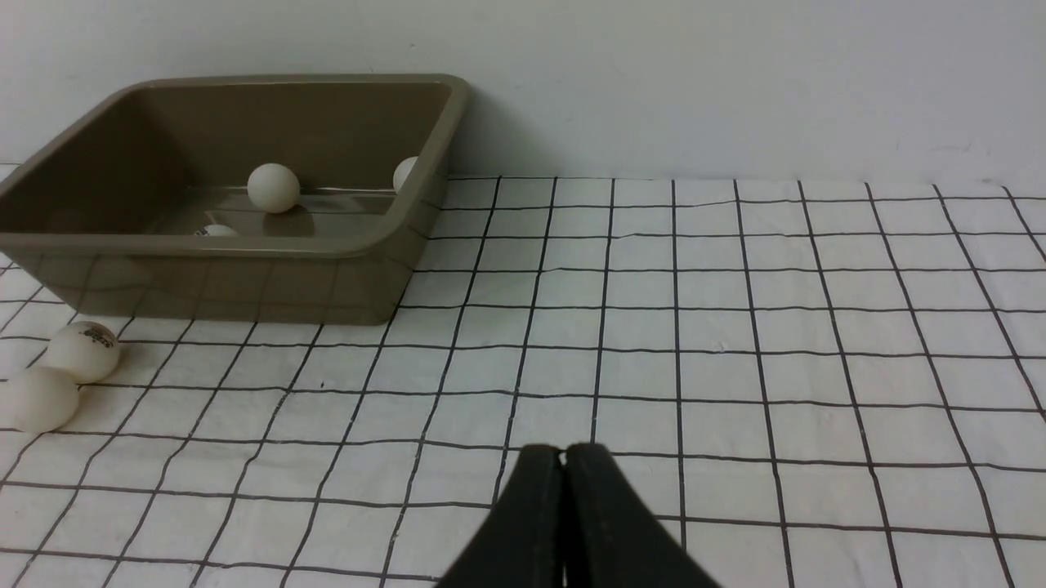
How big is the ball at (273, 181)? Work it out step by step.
Real span ≈ 3.9 cm
Opposite edges: (273, 163), (273, 212)
Span in the image = 212 - 163 = 49 px
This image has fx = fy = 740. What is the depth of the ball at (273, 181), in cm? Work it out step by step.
Distance from the camera = focal length × real span / span in the image = 740 × 3.9 / 49 = 58.9 cm
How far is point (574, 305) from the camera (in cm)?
50.0
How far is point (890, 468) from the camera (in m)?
0.382
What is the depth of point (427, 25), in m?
0.557
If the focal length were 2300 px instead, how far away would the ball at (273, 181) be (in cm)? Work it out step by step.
Distance from the camera = focal length × real span / span in the image = 2300 × 3.9 / 49 = 183.1 cm
